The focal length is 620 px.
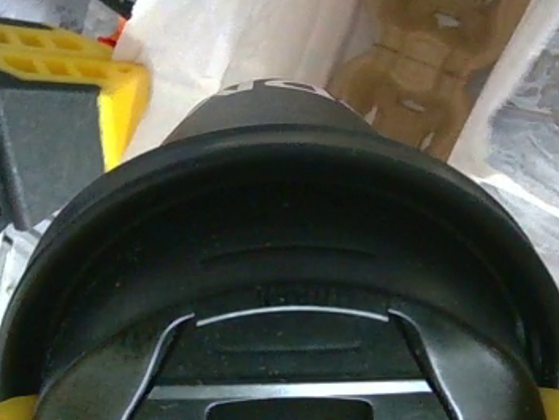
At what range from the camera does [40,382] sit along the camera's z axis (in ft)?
0.309

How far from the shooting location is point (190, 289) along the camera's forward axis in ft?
0.238

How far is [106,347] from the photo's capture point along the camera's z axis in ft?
0.239

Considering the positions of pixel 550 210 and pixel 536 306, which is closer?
pixel 536 306

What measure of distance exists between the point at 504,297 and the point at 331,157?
0.112 ft

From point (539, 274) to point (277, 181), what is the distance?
0.041 metres

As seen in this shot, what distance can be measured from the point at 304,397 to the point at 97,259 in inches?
1.36

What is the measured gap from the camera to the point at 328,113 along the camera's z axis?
0.111m

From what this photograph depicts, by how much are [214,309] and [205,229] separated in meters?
0.013

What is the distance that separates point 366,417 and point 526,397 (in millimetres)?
20

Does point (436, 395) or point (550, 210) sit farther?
point (550, 210)

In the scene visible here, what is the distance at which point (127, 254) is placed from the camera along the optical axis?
8.3 centimetres

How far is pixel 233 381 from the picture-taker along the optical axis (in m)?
0.075

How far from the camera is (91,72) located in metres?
0.211

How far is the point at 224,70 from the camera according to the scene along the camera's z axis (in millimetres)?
247

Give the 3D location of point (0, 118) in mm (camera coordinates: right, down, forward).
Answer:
(-82, -27, 180)

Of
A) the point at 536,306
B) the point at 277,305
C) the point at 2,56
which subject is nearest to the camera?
the point at 277,305

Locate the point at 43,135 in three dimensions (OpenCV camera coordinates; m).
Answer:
(-0.074, -0.023, 0.192)

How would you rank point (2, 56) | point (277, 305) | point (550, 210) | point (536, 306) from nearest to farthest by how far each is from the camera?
point (277, 305), point (536, 306), point (2, 56), point (550, 210)

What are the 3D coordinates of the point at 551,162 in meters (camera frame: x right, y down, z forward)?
(0.191, -0.033, 0.432)

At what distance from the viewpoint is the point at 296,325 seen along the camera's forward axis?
0.072 m

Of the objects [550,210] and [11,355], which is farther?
[550,210]

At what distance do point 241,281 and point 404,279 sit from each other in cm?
2.0
